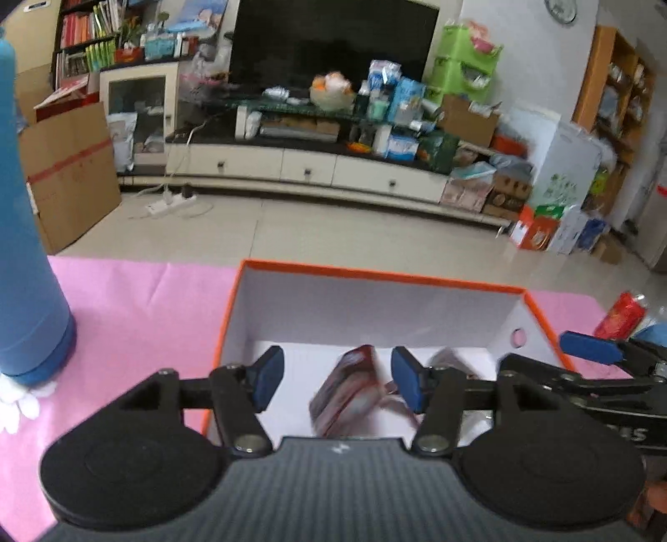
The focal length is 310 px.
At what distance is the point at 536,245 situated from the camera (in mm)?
1608

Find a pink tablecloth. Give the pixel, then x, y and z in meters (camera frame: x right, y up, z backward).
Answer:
(138,316), at (-0.231, -0.045, -0.291)

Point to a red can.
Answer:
(621, 308)

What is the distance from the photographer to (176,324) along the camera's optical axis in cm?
29.9

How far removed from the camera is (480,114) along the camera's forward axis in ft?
4.434

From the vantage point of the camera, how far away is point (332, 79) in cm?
117.6

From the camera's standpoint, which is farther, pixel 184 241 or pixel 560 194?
pixel 560 194

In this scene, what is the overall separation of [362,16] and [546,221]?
1512 mm

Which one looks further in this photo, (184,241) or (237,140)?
(237,140)

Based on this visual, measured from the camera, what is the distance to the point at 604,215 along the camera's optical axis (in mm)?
1918

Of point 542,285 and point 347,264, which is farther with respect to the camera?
point 542,285

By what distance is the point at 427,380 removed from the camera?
0.330 feet

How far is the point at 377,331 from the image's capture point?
12.06 inches

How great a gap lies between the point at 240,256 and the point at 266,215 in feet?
1.038

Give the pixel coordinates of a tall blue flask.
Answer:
(25,249)

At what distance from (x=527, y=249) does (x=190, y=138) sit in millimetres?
1923

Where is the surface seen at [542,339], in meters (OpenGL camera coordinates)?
(0.195, -0.062, -0.254)

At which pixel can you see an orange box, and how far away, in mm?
(367, 273), 265 mm

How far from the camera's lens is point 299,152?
1.297 meters

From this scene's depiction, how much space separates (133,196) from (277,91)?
2.913 ft

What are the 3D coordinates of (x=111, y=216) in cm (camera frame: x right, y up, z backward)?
(-105.8, 27.4, -110.0)

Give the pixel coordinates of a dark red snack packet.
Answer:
(345, 390)
